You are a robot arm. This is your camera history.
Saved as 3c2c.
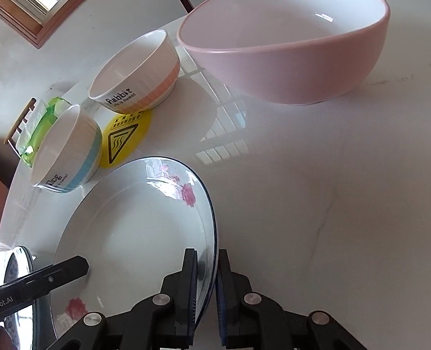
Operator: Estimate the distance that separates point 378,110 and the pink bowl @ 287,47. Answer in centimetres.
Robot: 10.9cm
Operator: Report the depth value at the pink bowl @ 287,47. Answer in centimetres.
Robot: 8.2cm
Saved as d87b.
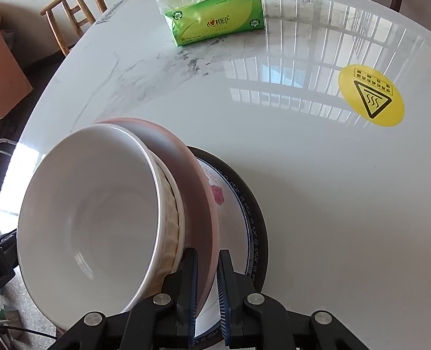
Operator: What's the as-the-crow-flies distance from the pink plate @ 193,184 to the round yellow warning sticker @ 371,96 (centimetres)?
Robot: 25.3cm
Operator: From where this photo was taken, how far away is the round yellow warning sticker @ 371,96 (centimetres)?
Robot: 21.7cm
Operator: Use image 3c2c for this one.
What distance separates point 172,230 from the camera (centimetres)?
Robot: 15.0cm
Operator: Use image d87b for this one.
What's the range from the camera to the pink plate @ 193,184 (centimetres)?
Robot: 11.7cm
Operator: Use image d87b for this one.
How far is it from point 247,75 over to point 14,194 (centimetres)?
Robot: 44.8cm
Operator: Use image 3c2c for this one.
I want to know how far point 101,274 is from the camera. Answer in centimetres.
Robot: 15.8cm
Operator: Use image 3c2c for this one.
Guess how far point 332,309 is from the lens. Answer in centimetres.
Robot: 9.5cm
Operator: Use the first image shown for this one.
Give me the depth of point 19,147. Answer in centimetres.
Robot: 33.3cm
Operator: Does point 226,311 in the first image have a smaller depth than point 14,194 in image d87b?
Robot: yes
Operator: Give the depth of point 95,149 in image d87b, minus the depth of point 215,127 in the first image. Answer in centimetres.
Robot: -6.6cm
